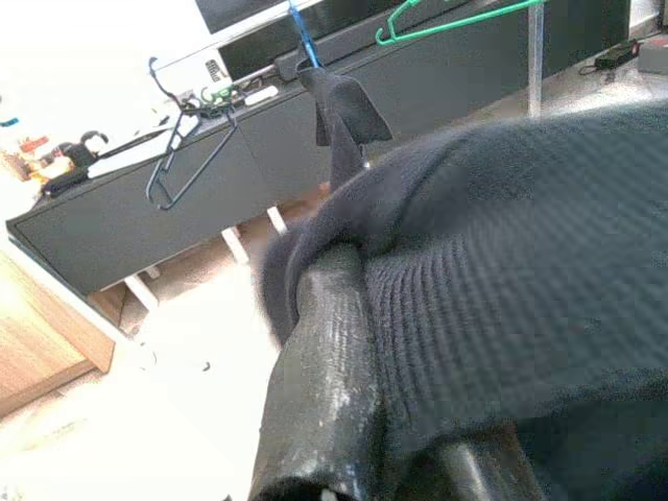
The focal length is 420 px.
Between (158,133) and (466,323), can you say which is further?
(158,133)

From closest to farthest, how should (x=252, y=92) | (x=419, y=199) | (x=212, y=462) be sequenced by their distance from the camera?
(x=419, y=199) < (x=212, y=462) < (x=252, y=92)

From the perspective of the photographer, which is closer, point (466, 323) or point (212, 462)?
point (466, 323)

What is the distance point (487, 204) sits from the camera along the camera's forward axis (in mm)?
70

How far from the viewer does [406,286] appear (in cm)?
7.0

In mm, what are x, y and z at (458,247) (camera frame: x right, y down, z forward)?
(21, -1, 69)

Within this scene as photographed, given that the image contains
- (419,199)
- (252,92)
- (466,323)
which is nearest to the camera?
(466,323)

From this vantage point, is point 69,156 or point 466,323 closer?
point 466,323

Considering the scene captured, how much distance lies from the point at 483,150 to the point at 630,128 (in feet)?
0.072

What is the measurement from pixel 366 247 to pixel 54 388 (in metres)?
1.418

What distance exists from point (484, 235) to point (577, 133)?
0.024 metres

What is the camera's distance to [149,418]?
3.358 feet

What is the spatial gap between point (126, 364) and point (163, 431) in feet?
0.929

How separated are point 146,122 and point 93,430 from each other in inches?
33.25

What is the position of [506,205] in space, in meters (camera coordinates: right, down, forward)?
(0.028, -0.008, 0.067)

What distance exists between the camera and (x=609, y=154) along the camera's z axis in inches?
2.55

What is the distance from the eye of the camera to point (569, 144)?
0.226 ft

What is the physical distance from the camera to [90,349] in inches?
45.29

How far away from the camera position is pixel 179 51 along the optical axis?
2.175 feet

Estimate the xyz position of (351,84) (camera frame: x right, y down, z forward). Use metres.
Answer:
(0.024, -0.238, 0.592)

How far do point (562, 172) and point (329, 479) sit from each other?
5.8 cm

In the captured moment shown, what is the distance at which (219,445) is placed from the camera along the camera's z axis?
939mm

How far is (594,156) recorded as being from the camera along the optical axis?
6.6cm
